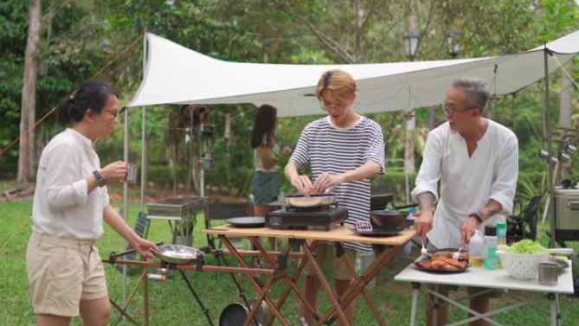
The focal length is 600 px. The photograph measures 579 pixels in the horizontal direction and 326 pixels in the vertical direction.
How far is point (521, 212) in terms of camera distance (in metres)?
6.41

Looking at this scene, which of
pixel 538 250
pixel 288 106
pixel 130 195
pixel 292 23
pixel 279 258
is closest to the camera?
pixel 538 250

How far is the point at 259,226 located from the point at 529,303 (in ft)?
3.90

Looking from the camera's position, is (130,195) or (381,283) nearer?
(381,283)

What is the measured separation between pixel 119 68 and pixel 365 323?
12.0 m

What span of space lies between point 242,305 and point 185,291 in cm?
176

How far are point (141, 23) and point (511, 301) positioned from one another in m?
9.25

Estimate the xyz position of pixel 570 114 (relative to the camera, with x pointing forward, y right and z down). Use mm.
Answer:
(11059, 5198, -896)

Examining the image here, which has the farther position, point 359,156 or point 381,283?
point 381,283

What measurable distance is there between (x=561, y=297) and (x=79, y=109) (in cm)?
431

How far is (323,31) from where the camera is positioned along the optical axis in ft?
41.5

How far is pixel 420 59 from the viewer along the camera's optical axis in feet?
37.3

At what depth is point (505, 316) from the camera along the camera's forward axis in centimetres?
447

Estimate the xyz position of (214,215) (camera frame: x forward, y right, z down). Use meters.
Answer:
(6.30, -0.79, 0.56)

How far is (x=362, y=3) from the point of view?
11.6 m

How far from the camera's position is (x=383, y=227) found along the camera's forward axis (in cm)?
249

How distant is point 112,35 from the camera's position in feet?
45.0

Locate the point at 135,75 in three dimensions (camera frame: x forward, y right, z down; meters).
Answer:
(13.58, -3.50, -1.99)

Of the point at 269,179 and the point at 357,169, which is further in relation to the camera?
the point at 269,179

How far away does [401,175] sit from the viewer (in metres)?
13.9

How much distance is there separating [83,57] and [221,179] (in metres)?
4.68

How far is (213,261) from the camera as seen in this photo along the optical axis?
6.55 m

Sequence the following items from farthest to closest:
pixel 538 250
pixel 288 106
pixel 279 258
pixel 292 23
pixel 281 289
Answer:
pixel 292 23 → pixel 288 106 → pixel 281 289 → pixel 279 258 → pixel 538 250
